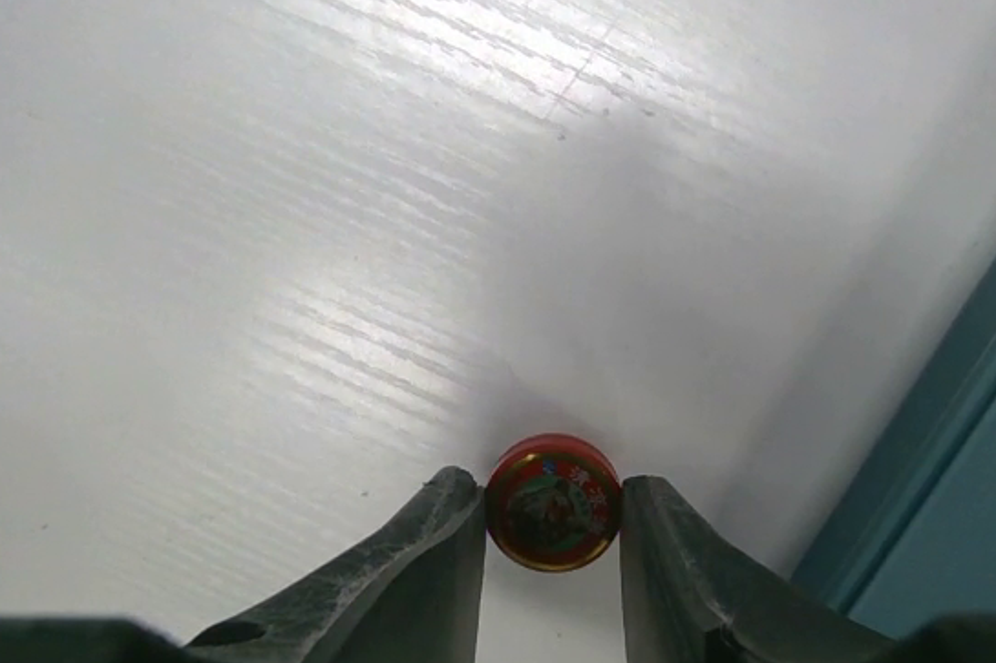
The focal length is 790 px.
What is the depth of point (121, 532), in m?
0.17
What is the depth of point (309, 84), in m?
0.14
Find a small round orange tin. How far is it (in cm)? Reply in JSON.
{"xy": [552, 486], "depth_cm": 14.0}
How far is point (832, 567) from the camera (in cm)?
14.3
